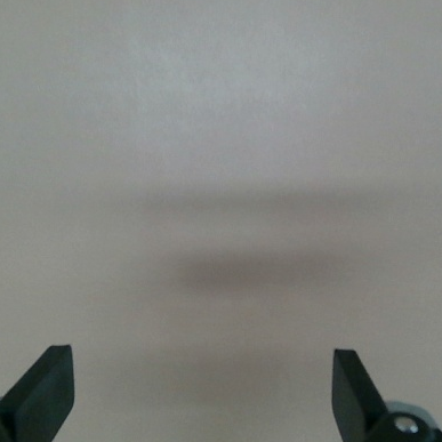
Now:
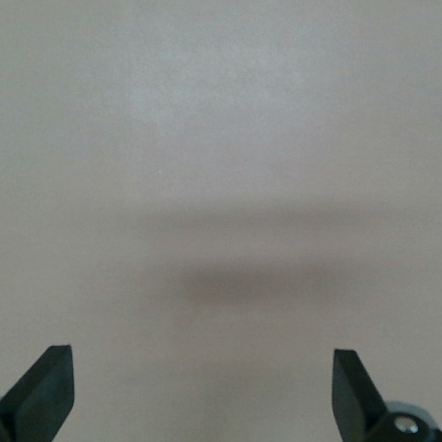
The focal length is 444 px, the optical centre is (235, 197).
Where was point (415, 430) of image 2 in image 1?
on the gripper
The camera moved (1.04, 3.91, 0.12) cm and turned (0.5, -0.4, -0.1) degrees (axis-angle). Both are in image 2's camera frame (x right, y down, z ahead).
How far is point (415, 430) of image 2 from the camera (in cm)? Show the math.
In image 1: it moves with the camera, so can't triangulate
Depth by eye ≈ 10.1 cm
